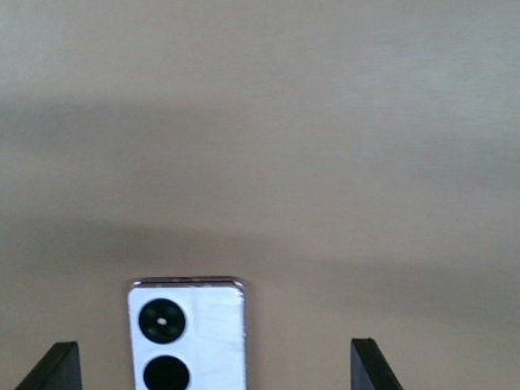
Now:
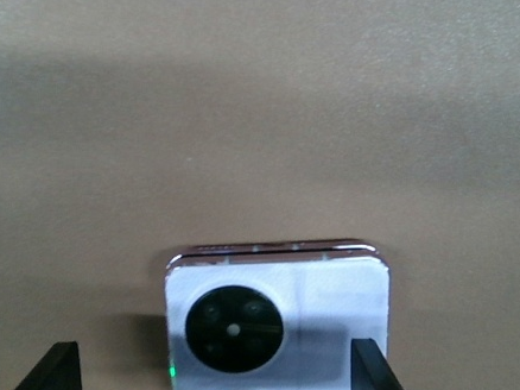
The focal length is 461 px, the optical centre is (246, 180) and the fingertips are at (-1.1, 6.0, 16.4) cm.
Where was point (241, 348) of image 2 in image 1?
[166, 331]
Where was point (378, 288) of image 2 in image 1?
[235, 302]
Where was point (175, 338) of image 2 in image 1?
[132, 324]
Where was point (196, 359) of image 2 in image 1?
[143, 336]
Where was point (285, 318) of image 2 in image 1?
[188, 316]
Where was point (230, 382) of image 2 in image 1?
[161, 349]
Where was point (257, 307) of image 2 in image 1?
[173, 310]
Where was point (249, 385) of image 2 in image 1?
[171, 352]
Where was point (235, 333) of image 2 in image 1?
[163, 323]
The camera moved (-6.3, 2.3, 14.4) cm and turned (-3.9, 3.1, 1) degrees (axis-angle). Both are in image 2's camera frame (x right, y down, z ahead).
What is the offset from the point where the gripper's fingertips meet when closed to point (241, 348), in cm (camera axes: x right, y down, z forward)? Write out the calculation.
In image 1: (166, 331)
Lens distortion: small
Corrected for the turn = (166, 331) rotated by (3.9, -3.1, -1) degrees = (144, 300)
Parallax in x = 144 - 241 = -97 px
Pixels from centre = 144 - 246 = -102 px
Depth = (focal length * move right - pixels from centre * move ahead) / parallax = (461 * (-6.3) - (-102) * 14.4) / (-97) = (-2904.3 - (-1468.8)) / (-97) = -1435.5 / (-97) = 14.8 cm
Right of the camera = (x - centre x) * depth / focal length = (241 - 246) * 14.8 / 461 = -0.2 cm
Down from the camera = (y - centre y) * depth / focal length = (348 - 180) * 14.8 / 461 = 5.4 cm
Offset = (right, down, depth) - fingertips = (-0.2, 5.4, 14.8) - (-1.1, 6.0, 16.4) = (0.9, -0.6, -1.6) cm
Between the fingers? yes
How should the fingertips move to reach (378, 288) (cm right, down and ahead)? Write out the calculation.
In image 1: (235, 302)
Lens distortion: small
Corrected for the turn = (235, 302) rotated by (3.9, -3.1, -1) degrees = (212, 270)
Parallax in x = 212 - 378 = -166 px
Pixels from centre = 212 - 246 = -34 px
Depth = (focal length * move right - pixels from centre * move ahead) / parallax = (461 * (-6.3) - (-34) * 14.4) / (-166) = (-2904.3 - (-489.6)) / (-166) = -2414.7 / (-166) = 14.5 cm
Right of the camera = (x - centre x) * depth / focal length = (378 - 246) * 14.5 / 461 = 4.2 cm
Down from the camera = (y - centre y) * depth / focal length = (288 - 180) * 14.5 / 461 = 3.4 cm
Offset = (right, down, depth) - fingertips = (4.2, 3.4, 14.5) - (-1.1, 6.0, 16.4) = (5.3, -2.6, -1.9) cm
Between the fingers? no
